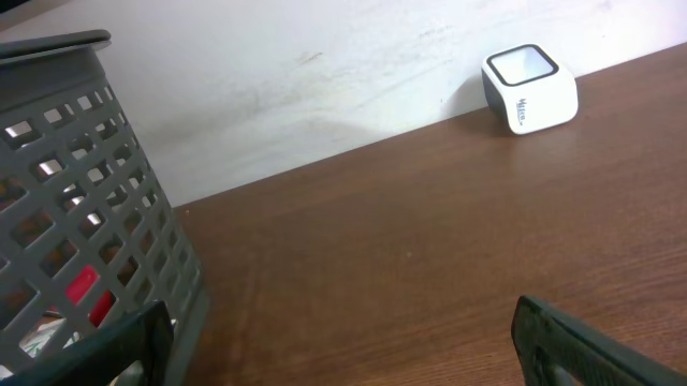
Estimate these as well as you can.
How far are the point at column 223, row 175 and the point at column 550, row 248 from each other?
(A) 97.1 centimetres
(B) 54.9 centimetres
(B) 54.9 centimetres
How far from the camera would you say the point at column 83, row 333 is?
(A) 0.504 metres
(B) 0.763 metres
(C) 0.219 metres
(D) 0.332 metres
(C) 0.219 metres
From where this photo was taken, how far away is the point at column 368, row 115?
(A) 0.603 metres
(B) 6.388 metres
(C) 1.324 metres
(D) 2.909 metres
(A) 0.603 metres
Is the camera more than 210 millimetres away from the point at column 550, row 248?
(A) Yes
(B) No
(A) Yes
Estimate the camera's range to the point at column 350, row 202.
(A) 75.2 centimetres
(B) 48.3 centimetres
(B) 48.3 centimetres
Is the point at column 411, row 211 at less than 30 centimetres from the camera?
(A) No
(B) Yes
(A) No
